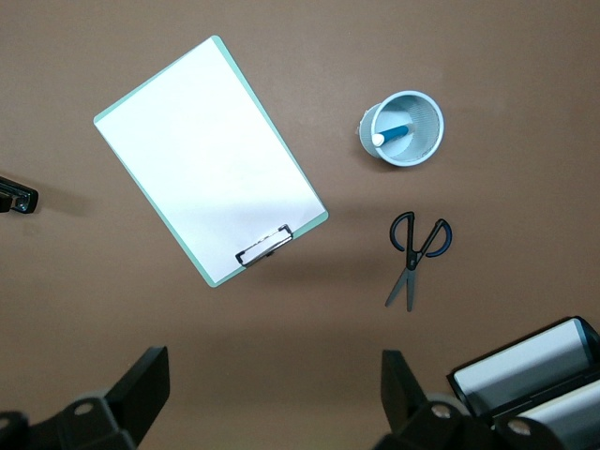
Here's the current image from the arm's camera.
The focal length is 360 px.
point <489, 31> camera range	51 cm.
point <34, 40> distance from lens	50 cm.
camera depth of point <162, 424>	63 cm.
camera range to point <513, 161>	54 cm.
